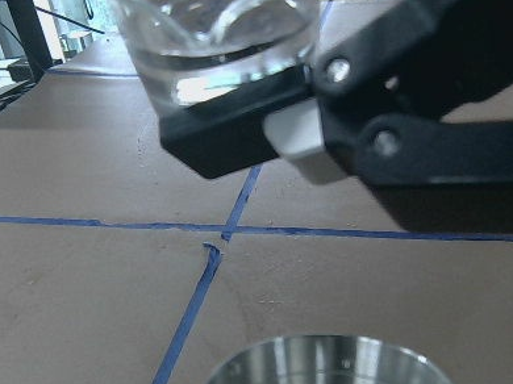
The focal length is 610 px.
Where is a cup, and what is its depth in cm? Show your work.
Location: (213, 19)
Opposite edges: (120, 30), (317, 30)
Span in pixels = 317 - 120 = 197 px
Real span ≈ 4.4 cm
Depth = focal length × real span / span in pixels = 610 × 4.4 / 197 = 13.6 cm
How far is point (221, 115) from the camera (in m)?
0.14
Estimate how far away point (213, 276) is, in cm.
50.8
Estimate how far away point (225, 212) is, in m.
0.59
